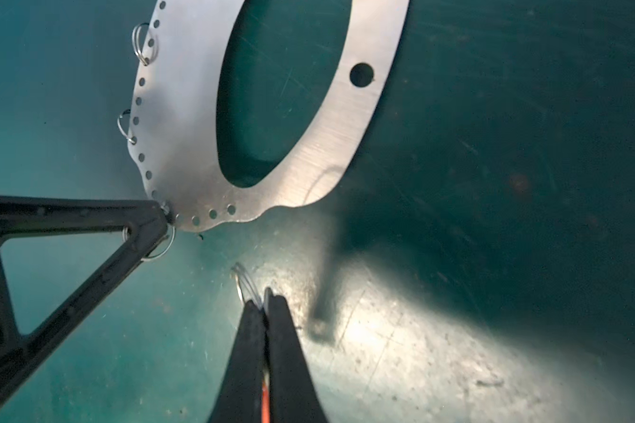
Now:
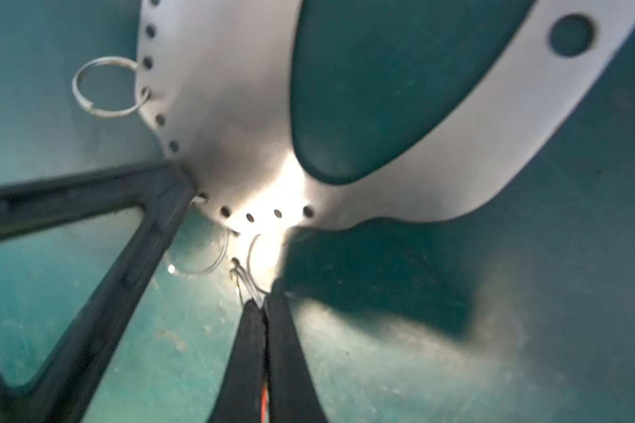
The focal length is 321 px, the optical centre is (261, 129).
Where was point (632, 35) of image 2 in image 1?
[392, 74]
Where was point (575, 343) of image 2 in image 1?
[396, 279]
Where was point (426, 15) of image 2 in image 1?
[291, 71]
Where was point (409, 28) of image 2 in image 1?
[284, 79]
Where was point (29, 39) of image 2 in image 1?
[89, 101]
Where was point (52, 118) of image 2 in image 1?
[97, 149]
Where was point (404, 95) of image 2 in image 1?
[285, 118]
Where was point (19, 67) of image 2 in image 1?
[82, 118]
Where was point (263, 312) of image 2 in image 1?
on the gripper
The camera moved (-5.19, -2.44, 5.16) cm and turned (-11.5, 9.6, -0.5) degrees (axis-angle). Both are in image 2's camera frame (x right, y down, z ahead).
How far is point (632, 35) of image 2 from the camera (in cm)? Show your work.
In image 1: (392, 74)
Lens distortion: small, but non-square pixels can throw off triangulation
Estimated depth ≈ 7.0 cm
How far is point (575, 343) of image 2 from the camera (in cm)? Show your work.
In image 1: (396, 279)
Lens distortion: small, but non-square pixels can throw off triangulation
Estimated depth ≈ 8.2 cm
